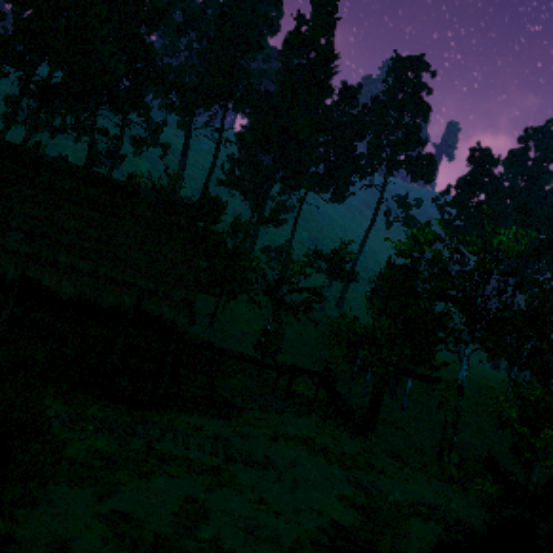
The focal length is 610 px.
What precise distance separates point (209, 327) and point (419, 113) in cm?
3544

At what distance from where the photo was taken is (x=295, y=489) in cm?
1837

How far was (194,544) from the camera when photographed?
13.4m

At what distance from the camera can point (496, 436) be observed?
47411 millimetres

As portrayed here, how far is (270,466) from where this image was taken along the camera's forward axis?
65.0 feet

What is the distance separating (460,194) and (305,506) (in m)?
60.0

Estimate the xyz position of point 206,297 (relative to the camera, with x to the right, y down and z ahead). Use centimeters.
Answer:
(-632, 161, 5509)

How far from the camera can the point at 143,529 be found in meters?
13.2

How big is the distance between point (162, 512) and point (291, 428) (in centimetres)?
1156

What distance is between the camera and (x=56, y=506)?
43.0ft

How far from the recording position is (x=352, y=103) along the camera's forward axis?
2588 inches

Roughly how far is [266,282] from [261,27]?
40474 mm

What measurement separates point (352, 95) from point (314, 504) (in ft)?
180

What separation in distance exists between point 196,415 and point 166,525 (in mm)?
9635

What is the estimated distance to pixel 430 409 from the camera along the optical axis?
48.8 meters

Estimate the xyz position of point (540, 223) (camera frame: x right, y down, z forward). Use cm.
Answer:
(3007, -640, 7006)

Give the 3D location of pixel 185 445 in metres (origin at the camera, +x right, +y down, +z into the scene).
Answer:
(-2.74, 4.91, 18.97)

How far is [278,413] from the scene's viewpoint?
26.2m
